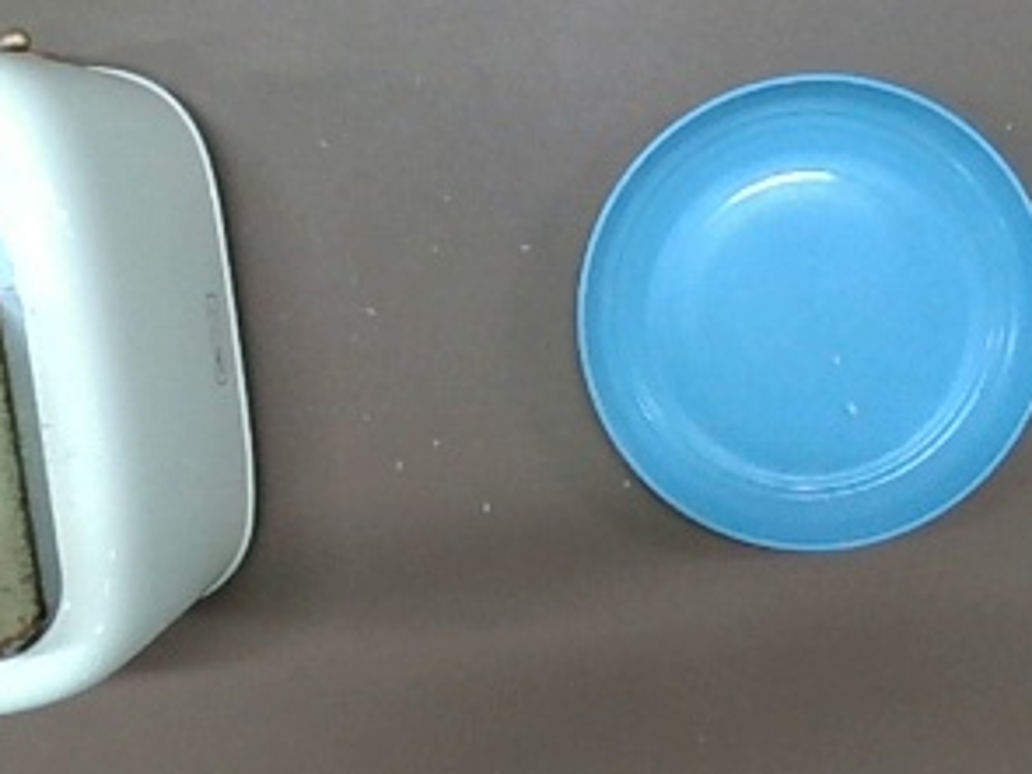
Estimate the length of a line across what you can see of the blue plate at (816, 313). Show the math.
Physical size ≈ 20.0 cm
Edge pixels: (818, 75), (818, 551)
Apparent size = 551 - 75 = 476 px
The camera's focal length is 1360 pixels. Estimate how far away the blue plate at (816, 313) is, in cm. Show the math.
Distance from the camera = focal length × physical size / apparent size = 1360 × 20.0 / 476 = 57.1 cm
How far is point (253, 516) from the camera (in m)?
0.59
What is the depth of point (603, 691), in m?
0.61
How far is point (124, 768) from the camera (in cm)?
62.0
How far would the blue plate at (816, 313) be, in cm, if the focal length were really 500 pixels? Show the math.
Distance from the camera = focal length × physical size / apparent size = 500 × 20.0 / 476 = 21.0 cm
